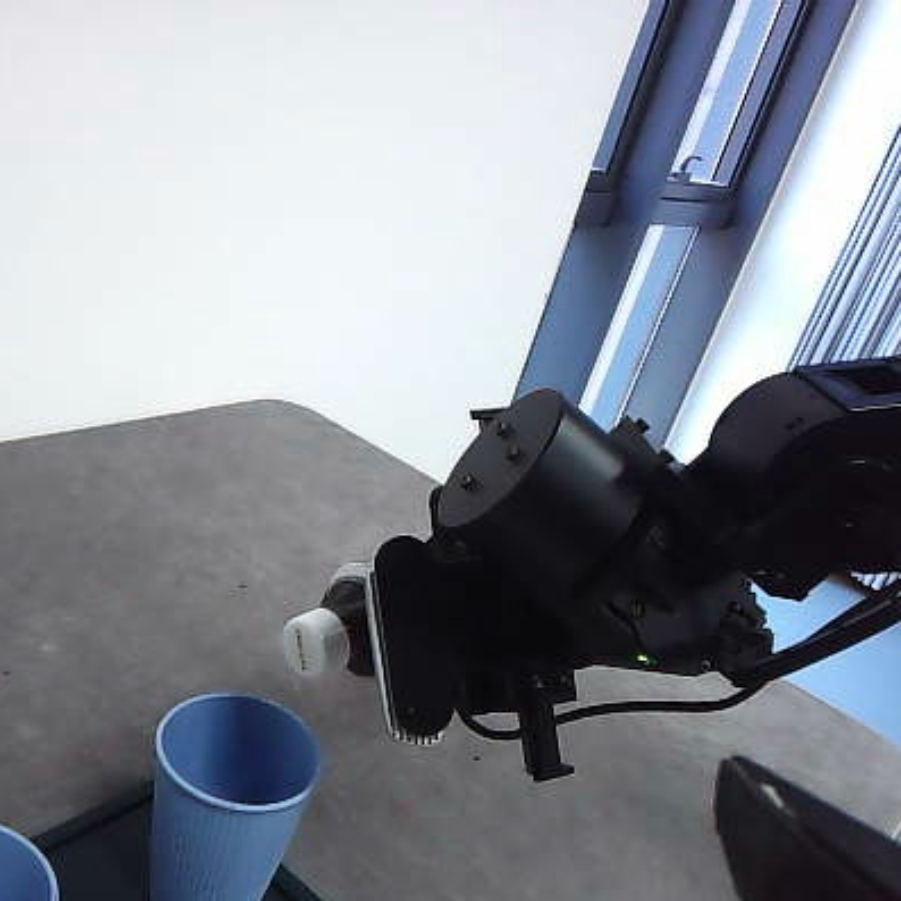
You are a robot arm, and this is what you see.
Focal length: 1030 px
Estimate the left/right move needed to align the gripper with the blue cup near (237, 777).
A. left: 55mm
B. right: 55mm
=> A
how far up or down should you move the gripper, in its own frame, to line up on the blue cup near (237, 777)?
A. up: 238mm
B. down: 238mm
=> B
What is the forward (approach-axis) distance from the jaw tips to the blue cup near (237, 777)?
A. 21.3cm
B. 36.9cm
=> B
